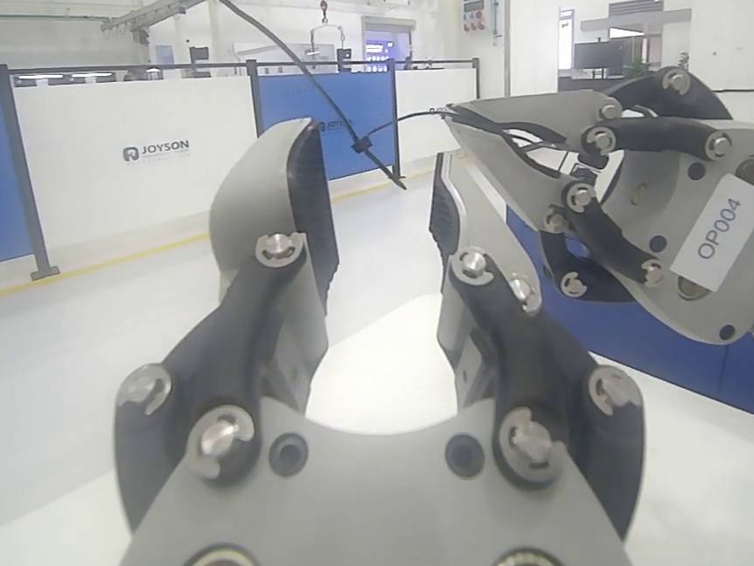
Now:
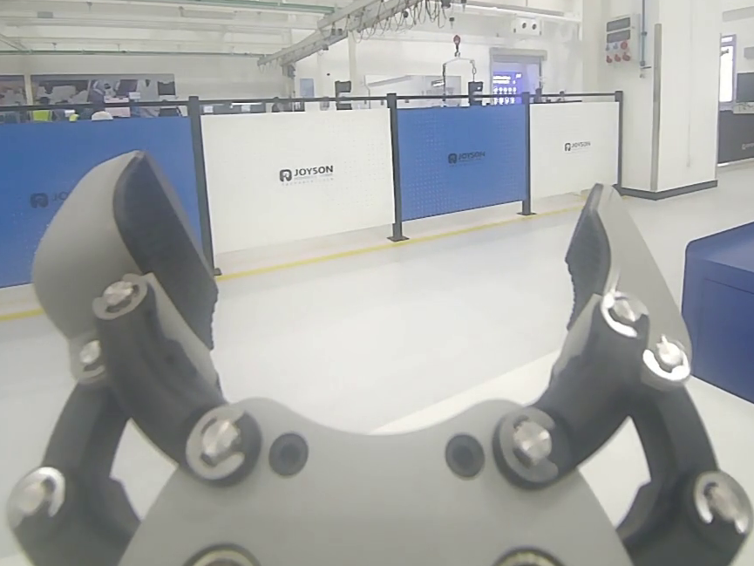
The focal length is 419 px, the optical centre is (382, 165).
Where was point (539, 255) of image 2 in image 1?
[408, 217]
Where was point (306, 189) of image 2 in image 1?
[157, 168]
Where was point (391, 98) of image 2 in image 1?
[251, 65]
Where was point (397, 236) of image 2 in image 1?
hidden
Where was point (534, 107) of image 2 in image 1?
[400, 73]
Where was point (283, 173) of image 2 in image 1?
[128, 152]
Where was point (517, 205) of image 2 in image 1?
[387, 170]
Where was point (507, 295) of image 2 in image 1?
[377, 257]
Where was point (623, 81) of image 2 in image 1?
[479, 49]
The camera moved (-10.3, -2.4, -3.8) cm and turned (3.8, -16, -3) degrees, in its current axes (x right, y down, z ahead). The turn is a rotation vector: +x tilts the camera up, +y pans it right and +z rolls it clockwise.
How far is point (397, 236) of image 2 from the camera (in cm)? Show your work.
Same point in image 1: hidden, so can't triangulate
Depth by eye ≈ 345.5 cm
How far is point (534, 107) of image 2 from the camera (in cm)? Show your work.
Same point in image 1: (400, 73)
Lens distortion: small
With the camera's turn undone = (400, 73) rotated by (-3.8, 16, 3) degrees = (525, 102)
Disparity in x = 525 − 534 = -9 px, too small to triangulate
Depth by eye ≈ 384.1 cm
